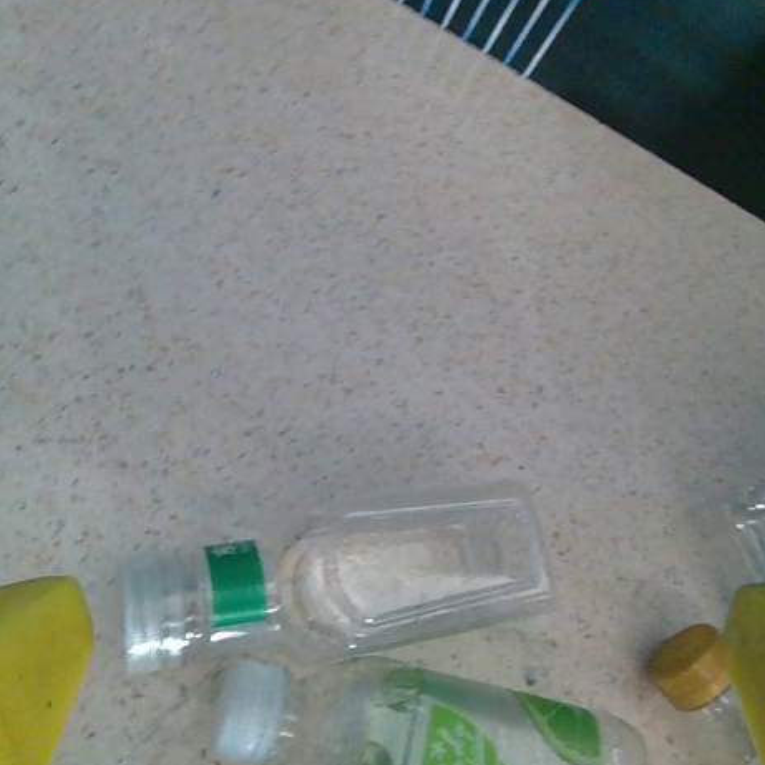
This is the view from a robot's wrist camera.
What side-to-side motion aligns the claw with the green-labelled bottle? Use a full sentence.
The horizontal offset in the image from the tool tip to the green-labelled bottle is 1.5 centimetres to the right.
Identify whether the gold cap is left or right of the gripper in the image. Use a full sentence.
To reach the gold cap, the hand has to go right.
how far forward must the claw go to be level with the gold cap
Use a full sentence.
Moving straight along its axis, the tool tip reaches the level of the gold cap after 13.5 centimetres.
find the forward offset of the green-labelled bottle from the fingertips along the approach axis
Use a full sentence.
The fingertips would come level with the green-labelled bottle after a forward move of 7.5 centimetres.
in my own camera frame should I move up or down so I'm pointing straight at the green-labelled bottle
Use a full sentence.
To face the green-labelled bottle head-on, the arm should shift in its camera frame down.
